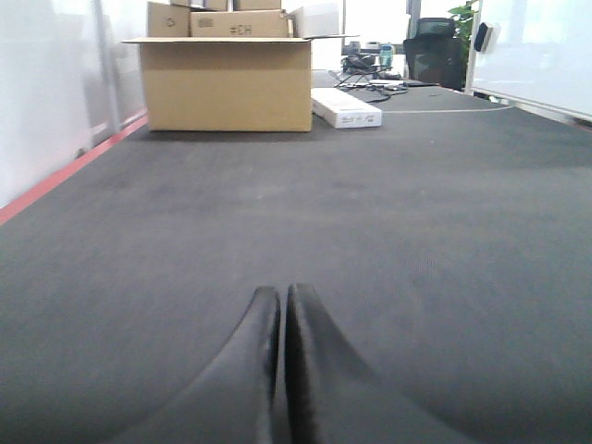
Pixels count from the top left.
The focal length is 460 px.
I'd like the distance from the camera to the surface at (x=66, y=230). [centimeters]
The distance from the camera to the surface at (x=66, y=230) is 63.6 centimeters.

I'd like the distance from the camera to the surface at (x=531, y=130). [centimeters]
The distance from the camera to the surface at (x=531, y=130) is 125.5 centimeters.

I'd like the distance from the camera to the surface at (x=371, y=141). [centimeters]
The distance from the camera to the surface at (x=371, y=141) is 115.3 centimeters.

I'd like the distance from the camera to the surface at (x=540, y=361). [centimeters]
The distance from the camera to the surface at (x=540, y=361) is 38.3 centimeters.

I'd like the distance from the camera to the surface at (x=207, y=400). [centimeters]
The distance from the camera to the surface at (x=207, y=400) is 6.8 centimeters.

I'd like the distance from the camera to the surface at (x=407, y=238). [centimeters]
The distance from the camera to the surface at (x=407, y=238) is 60.6 centimeters.

